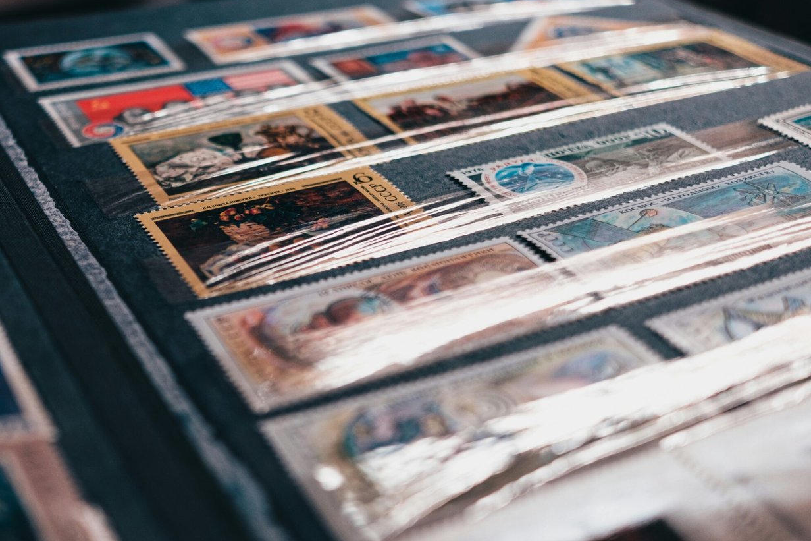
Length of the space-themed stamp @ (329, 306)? 0.049 metres
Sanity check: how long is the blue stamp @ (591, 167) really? 0.045 metres
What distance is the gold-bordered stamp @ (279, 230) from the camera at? 0.254 metres
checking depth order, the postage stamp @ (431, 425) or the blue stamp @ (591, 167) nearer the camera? the postage stamp
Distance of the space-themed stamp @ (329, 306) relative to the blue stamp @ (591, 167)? 0.066 metres
